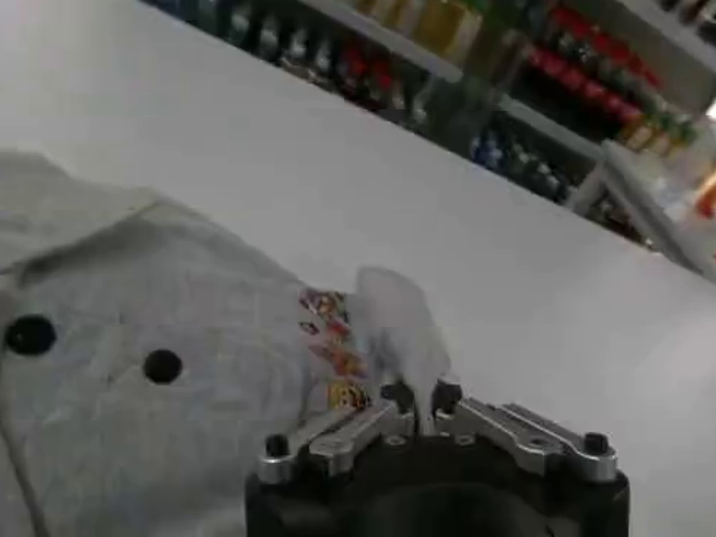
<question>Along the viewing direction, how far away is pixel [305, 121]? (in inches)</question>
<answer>18.1 in.</answer>
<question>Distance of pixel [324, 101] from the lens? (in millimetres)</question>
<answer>510 mm.</answer>
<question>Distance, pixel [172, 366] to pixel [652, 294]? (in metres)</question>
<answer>0.570 m.</answer>
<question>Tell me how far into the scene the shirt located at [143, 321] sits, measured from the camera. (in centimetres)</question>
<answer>22.3 cm.</answer>
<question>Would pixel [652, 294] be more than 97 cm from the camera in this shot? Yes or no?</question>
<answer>No.</answer>
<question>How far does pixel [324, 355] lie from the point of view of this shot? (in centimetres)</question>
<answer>24.3 cm.</answer>
